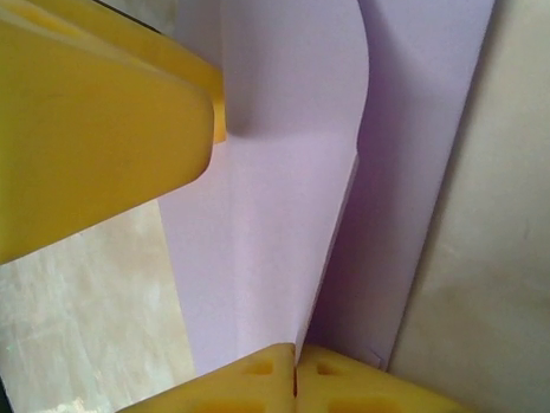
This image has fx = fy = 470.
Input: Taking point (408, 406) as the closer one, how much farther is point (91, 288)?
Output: 5.2 inches
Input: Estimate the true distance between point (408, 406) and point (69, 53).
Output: 2.7 inches
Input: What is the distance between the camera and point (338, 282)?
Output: 3.6 inches
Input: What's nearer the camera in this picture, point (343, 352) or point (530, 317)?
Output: Point (530, 317)
